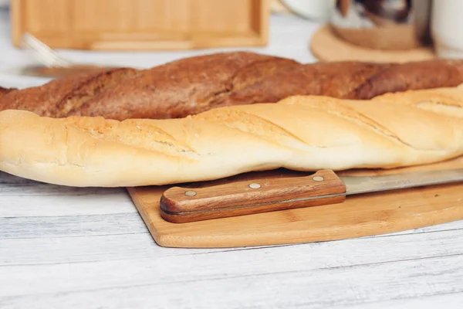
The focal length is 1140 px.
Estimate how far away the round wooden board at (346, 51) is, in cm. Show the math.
Edges: (310, 49), (434, 51)
Physical size ≈ 11.3 cm
Size in the image = √((434 − 310)² + (51 − 49)²) = 124 px
Distance = focal length × physical size ÷ size in the image = 1140 × 11.3 ÷ 124 = 103.9 cm
